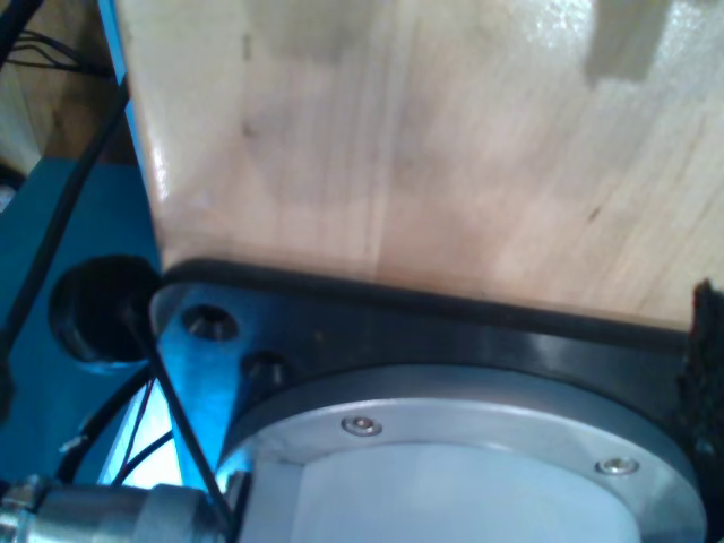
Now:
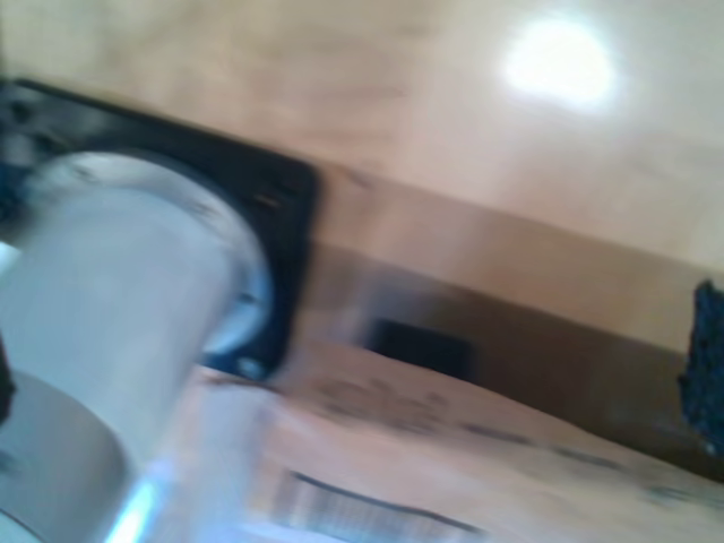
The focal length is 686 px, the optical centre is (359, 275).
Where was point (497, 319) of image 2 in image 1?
out of view
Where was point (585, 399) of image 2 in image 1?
out of view
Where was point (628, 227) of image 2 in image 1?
out of view
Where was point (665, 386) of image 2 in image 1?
out of view
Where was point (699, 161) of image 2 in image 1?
out of view
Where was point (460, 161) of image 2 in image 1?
out of view
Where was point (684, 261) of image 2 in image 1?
out of view
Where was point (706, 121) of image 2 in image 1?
out of view
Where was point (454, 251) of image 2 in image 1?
out of view
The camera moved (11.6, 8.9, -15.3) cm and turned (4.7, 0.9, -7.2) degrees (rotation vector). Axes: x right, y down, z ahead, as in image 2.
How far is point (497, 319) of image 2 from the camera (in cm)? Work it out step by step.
Match in image 1: out of view, so can't triangulate
Depth by eye ≈ 32.5 cm
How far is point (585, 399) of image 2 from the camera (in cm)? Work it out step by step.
Match in image 1: out of view, so can't triangulate
Depth by eye ≈ 34.7 cm
